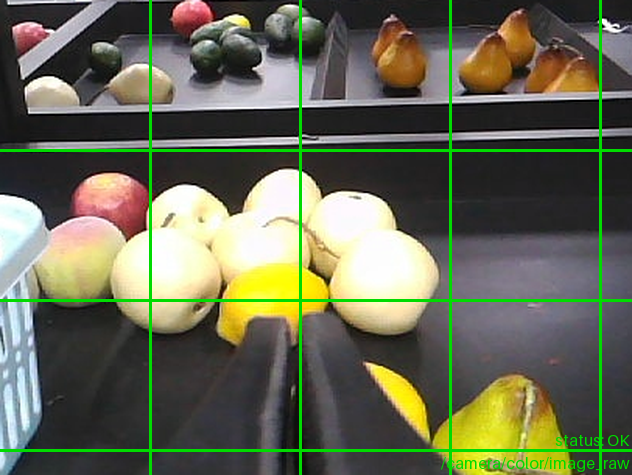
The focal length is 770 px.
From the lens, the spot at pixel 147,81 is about 105.3 centimeters away.
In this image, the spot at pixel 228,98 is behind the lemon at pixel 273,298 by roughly 60.3 centimeters.
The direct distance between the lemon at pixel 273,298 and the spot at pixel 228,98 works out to 66.5 centimeters.
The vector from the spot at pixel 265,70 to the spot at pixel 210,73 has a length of 9.4 centimeters.
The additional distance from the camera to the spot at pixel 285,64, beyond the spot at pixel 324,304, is 74.4 centimeters.
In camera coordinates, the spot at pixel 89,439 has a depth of 52.2 centimeters.
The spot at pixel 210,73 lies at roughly 128.7 centimeters from the camera.
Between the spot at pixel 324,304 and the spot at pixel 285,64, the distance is 82.8 centimeters.
